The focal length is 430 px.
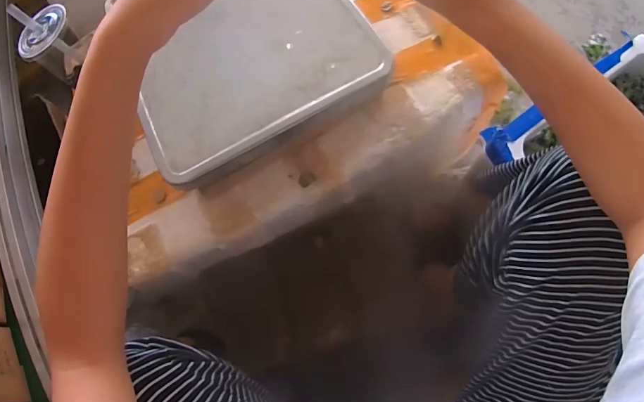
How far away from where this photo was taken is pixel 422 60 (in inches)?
21.04

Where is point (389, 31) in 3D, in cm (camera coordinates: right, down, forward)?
(9.3, -23.0, 55.1)

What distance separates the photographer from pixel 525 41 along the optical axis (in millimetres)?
246

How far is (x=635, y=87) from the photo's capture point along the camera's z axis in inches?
20.60

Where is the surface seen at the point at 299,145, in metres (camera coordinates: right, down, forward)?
(-0.028, -0.067, 0.520)

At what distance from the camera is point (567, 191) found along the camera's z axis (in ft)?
1.005

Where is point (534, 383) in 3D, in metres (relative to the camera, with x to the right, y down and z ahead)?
(0.198, 0.181, 0.350)

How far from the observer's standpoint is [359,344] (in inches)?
20.53

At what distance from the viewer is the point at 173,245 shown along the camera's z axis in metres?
0.503

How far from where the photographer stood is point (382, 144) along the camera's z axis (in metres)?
0.525

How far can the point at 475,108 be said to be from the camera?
54.5 cm

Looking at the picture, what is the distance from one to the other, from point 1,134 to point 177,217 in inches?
11.34

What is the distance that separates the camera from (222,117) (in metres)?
0.458
